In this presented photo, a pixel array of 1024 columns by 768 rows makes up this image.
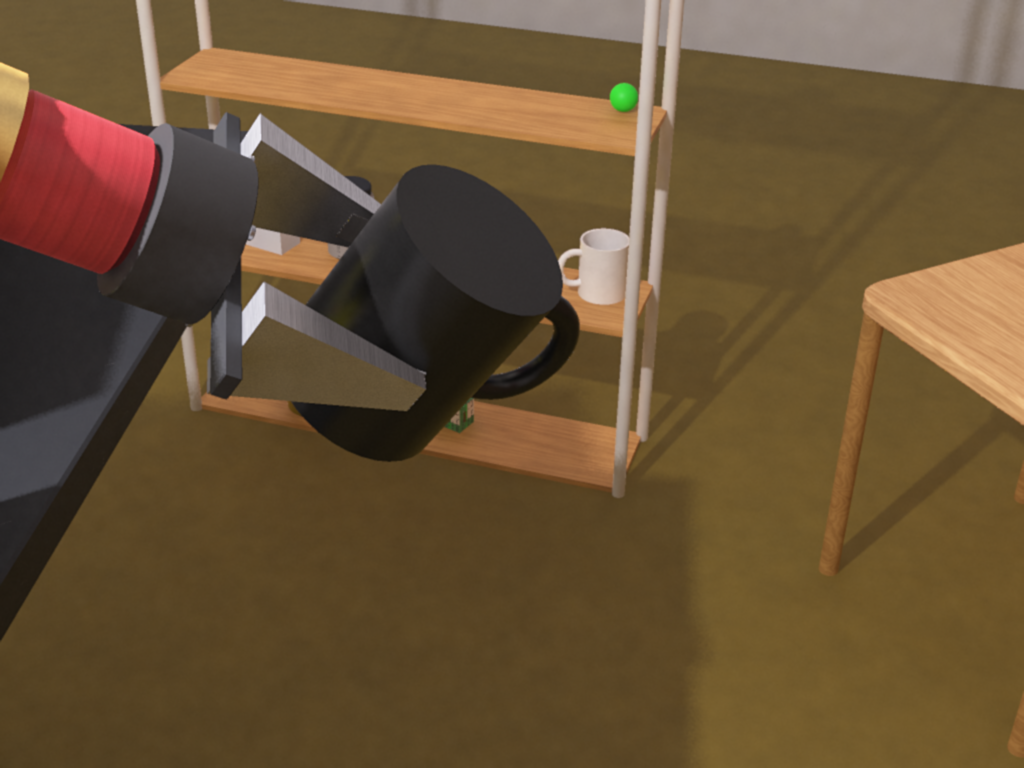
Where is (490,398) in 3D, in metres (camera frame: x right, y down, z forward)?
(-0.008, 0.006, 0.532)

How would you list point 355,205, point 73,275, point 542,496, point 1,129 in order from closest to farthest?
point 1,129
point 355,205
point 73,275
point 542,496

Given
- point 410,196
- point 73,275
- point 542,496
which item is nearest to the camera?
point 410,196

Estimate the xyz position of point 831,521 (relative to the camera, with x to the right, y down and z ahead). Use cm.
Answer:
(45.1, 19.4, 195.4)

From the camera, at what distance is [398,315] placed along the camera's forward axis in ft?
1.481

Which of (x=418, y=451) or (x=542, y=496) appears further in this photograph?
(x=542, y=496)

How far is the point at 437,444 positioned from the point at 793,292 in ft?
2.821

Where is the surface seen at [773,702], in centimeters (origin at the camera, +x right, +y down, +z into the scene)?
(33.8, 41.2, 179.2)

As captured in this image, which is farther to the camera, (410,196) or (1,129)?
(410,196)

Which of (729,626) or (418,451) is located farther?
(729,626)

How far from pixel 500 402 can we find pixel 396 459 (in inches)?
73.57

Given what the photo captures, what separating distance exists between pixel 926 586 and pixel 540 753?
64.4 centimetres

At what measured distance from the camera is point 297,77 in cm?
204.9

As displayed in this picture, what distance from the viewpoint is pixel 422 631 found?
189.3cm

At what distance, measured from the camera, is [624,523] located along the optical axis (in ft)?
6.878

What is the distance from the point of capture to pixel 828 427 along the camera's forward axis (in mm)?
2319

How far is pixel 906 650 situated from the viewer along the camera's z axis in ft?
6.156

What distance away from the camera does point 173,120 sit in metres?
3.382

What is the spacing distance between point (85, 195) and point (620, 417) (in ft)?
5.543

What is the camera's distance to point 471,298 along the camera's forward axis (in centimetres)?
44.1

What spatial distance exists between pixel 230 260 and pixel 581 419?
191.6cm

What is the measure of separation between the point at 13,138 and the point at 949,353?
4.655 feet

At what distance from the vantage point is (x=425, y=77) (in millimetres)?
2057
